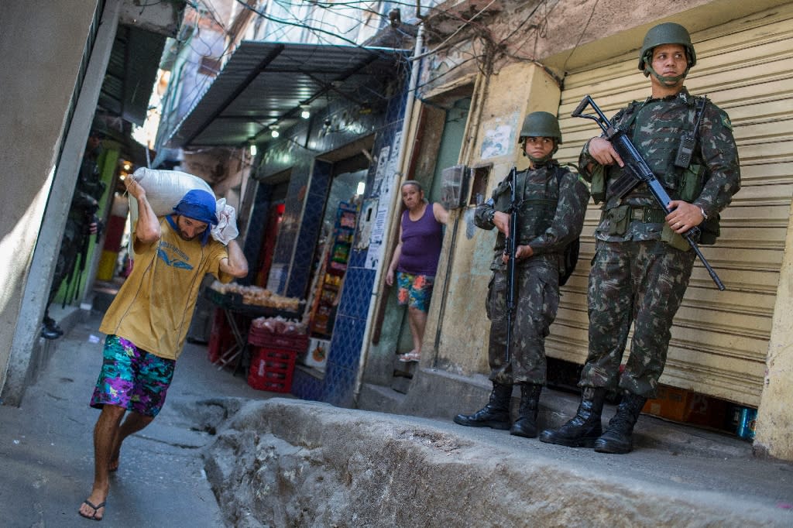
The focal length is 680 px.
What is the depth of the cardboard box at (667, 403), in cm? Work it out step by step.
Opposite edges: (645, 404), (689, 413)
Real size ≈ 29.4 cm
Apparent size = sqrt((689 - 645)^2 + (413 - 404)^2) = 45 px
Distance = focal length * real size / apparent size = 680 * 29.4 / 45 = 444.3 cm
